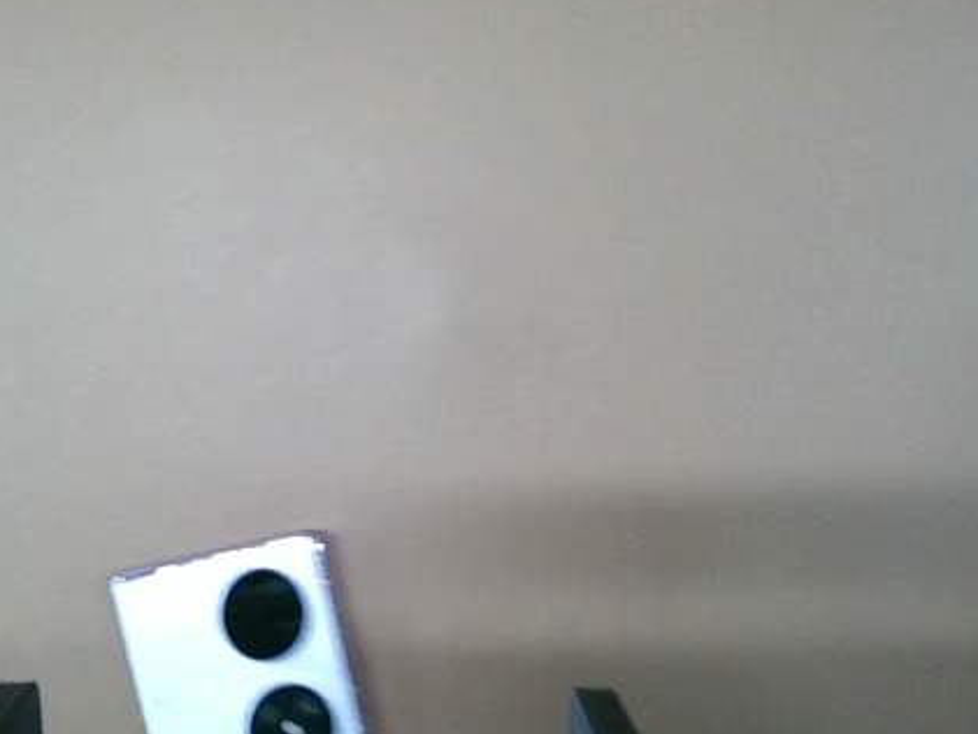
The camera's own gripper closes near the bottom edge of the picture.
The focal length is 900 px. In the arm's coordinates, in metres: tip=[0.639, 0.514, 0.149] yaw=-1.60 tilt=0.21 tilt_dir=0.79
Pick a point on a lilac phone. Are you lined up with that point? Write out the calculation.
Lilac phone: pixel (242, 672)
Where the gripper would land: (407, 567)
Error right in the picture ≈ -0.056 m
Error up in the picture ≈ -0.035 m
Picture right, in the arm's axes = (cos(yaw), sin(yaw)) = (cos(-1.60), sin(-1.60)) = (-0.029, -1.000)
Picture up, in the arm's axes = (-sin(yaw), cos(yaw)) = (1.000, -0.029)
Move = error right × picture right + error up × picture up = -0.056 × (-0.029, -1.000) + (-0.035) × (1.000, -0.029) = (-0.033, 0.057) m
New position = tip + move = (0.639, 0.514) + (-0.033, 0.057) = (0.606, 0.571) m
Distance to move = √((-0.033)² + 0.057²) = 0.066 m
Lined up (within 0.02 m)? 0.066 ≥ 0.02, so no
